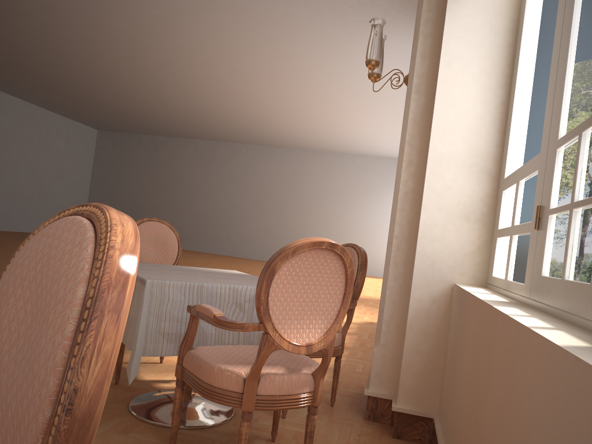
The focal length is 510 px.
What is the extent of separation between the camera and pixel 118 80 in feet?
38.9

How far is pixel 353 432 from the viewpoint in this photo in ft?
8.33

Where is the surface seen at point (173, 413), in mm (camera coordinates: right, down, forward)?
(-484, 732, 2031)

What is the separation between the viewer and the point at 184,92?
12110mm

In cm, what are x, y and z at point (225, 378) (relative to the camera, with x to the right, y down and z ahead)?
(-25, 53, 179)

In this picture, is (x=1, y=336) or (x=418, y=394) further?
(x=418, y=394)

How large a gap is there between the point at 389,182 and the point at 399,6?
10.8 m

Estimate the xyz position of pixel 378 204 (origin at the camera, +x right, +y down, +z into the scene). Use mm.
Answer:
(2744, -795, 17075)

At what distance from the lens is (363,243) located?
17109 mm

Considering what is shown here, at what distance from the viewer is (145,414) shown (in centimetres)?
238

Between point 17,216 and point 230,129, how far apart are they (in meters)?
7.14

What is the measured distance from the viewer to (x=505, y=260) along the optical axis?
215 centimetres

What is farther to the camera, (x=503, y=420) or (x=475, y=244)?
(x=475, y=244)

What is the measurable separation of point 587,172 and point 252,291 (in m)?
1.43

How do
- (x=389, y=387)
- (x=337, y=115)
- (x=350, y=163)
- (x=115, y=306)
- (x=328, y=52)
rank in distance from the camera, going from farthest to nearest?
(x=350, y=163), (x=337, y=115), (x=328, y=52), (x=389, y=387), (x=115, y=306)

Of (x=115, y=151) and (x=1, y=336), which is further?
(x=115, y=151)

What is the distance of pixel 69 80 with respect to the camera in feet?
40.8

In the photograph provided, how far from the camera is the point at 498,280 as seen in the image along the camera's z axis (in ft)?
7.23

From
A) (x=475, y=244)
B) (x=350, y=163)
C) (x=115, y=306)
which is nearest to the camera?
(x=115, y=306)

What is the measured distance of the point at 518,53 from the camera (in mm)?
2408

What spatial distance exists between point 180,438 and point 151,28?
7628 millimetres

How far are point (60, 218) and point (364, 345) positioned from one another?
430 centimetres

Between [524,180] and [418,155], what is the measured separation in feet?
2.69
